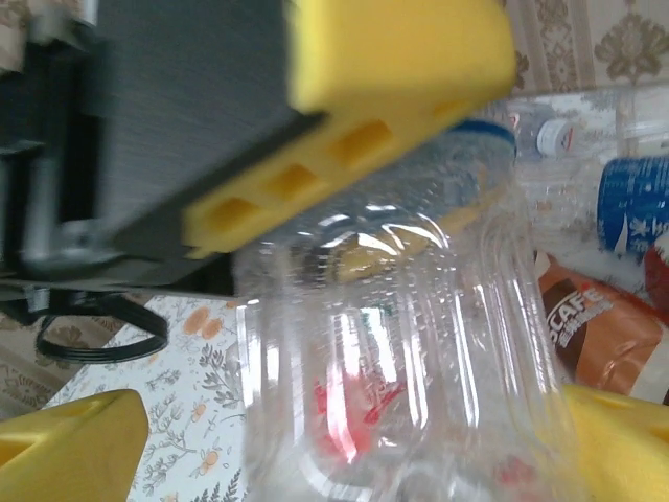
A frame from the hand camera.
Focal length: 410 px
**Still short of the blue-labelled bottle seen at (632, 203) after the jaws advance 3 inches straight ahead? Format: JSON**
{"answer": true}

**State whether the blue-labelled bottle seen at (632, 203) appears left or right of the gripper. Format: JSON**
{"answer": "right"}

